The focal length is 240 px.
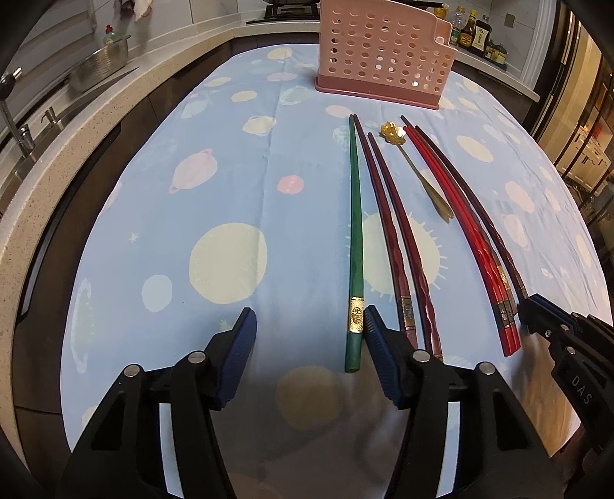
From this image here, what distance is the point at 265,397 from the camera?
0.328 ft

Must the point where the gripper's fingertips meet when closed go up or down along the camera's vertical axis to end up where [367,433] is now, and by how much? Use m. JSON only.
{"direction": "down", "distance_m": 0.059}

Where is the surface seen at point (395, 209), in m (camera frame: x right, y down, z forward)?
(0.063, -0.028, 0.160)

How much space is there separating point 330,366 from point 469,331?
0.090m

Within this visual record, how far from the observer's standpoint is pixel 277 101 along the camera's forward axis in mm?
239

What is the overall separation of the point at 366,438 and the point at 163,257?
163mm

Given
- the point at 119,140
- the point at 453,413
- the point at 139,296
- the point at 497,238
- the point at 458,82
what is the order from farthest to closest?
1. the point at 458,82
2. the point at 119,140
3. the point at 497,238
4. the point at 139,296
5. the point at 453,413

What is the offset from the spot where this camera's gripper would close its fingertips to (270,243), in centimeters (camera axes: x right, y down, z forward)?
(-2.3, -3.8, 1.4)

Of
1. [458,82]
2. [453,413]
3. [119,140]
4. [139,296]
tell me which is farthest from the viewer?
[458,82]

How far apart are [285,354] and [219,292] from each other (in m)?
0.051

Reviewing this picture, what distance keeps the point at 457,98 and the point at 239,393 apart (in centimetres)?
51.6

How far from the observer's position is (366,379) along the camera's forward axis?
106 millimetres

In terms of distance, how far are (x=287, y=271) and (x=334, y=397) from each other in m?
0.074

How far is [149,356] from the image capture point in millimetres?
105

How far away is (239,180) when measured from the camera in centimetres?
17.1

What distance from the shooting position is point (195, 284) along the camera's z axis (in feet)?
0.424

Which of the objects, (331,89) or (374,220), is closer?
(374,220)

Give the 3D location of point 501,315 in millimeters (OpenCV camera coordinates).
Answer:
(132, 45, 116)

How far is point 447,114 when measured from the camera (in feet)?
0.847

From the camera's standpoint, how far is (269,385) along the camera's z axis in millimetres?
103

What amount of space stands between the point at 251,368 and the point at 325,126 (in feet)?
0.704

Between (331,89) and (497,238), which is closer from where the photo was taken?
(497,238)

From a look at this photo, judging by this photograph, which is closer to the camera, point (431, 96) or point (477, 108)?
point (431, 96)

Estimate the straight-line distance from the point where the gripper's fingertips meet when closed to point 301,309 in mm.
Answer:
7

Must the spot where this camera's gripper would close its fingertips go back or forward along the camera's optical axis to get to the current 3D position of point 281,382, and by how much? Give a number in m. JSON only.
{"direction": "back", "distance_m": 0.026}

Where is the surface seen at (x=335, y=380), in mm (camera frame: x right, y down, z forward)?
(14, 66, 105)

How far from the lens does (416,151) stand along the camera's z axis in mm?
200
